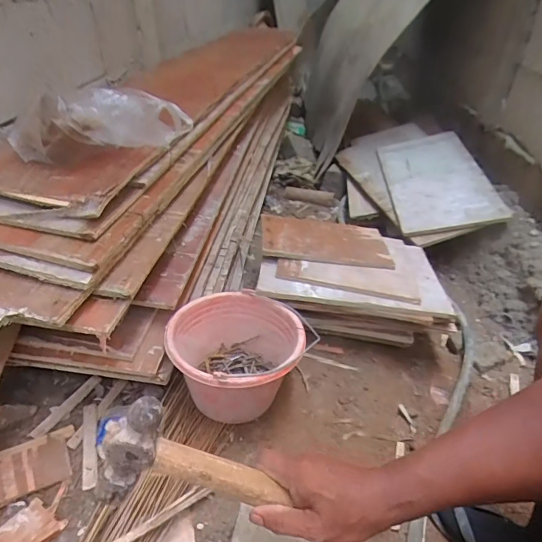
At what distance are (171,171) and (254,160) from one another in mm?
685

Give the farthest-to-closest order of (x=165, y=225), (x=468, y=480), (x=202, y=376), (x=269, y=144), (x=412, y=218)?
(x=269, y=144) > (x=412, y=218) > (x=165, y=225) > (x=202, y=376) > (x=468, y=480)

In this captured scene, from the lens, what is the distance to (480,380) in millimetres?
981

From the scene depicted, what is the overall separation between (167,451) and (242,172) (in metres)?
1.168

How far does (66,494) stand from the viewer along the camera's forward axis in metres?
0.711

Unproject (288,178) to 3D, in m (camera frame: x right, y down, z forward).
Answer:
(0.089, -0.467, 2.110)

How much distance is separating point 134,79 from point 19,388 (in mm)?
1024

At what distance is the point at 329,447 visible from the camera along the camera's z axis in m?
0.781

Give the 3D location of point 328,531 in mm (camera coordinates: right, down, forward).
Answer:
(49, 224, 361)

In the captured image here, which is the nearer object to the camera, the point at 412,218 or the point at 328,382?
the point at 328,382

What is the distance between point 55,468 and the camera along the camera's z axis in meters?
0.737

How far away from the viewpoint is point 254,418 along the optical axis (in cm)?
78.9

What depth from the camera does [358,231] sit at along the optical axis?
110.6cm

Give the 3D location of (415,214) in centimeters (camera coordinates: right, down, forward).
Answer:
(46.9, -18.4, 136.2)

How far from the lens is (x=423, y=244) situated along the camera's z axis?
128.8 centimetres

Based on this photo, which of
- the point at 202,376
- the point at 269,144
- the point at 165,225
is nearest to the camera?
the point at 202,376

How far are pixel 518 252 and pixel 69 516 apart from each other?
1.236 metres

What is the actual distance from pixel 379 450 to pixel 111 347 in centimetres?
53.5

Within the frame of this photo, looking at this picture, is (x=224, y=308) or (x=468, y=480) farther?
(x=224, y=308)

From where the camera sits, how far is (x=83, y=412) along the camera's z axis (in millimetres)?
820

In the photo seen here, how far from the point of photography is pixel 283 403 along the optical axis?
842 mm

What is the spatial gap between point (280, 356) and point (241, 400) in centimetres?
15.1

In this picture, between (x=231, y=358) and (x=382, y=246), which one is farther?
(x=382, y=246)
